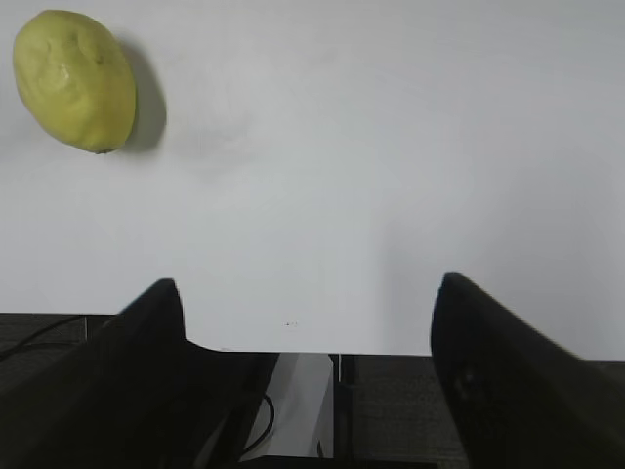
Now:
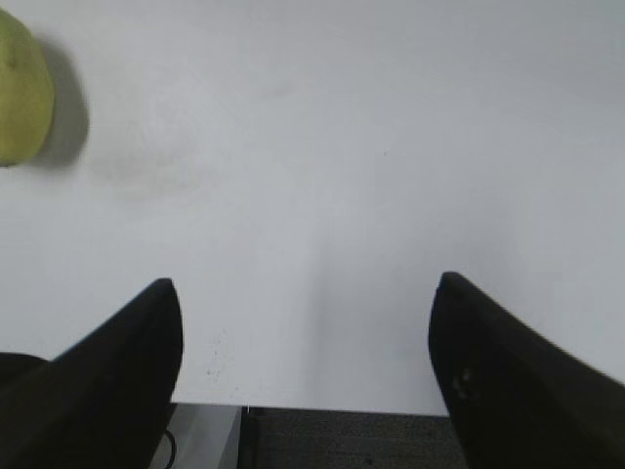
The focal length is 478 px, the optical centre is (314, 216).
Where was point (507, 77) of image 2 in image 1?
[562, 81]
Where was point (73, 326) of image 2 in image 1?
[197, 331]
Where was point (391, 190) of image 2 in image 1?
[455, 198]
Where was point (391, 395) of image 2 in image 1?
hidden
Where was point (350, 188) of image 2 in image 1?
[417, 199]
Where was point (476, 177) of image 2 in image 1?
[537, 179]
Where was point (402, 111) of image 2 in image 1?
[461, 125]
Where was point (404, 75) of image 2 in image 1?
[460, 92]
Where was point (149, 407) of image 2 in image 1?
on the gripper
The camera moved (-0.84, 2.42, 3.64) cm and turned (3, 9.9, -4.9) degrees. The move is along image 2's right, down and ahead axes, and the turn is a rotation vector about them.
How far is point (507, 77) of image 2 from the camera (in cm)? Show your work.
Same point in image 1: (562, 81)
Lens distortion: small
With the camera's turn undone = (562, 81) rotated by (-3, -9.9, 4.9) degrees = (471, 133)
Disparity in y = 133 - 77 = 56 px
Pixels from centre = 133 - 216 = -83 px
Depth = (focal length · move down - pixels from centre · move ahead) / disparity = (478 · 2.42 - (-83) · 3.64) / 56 = (1156.76 - (-302.12)) / 56 = 1458.88 / 56 = 26.1 cm
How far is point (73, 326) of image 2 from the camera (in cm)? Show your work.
Same point in image 1: (197, 331)
Lens distortion: small
With the camera's turn undone = (197, 331) rotated by (-3, -9.9, 4.9) degrees = (91, 351)
Disparity in y = 351 - 326 = 25 px
Pixels from centre = 351 - 216 = 135 px
Depth = (focal length · move down - pixels from centre · move ahead) / disparity = (478 · 2.42 - 135 · 3.64) / 25 = (1156.76 - 491.4) / 25 = 665.36 / 25 = 26.6 cm
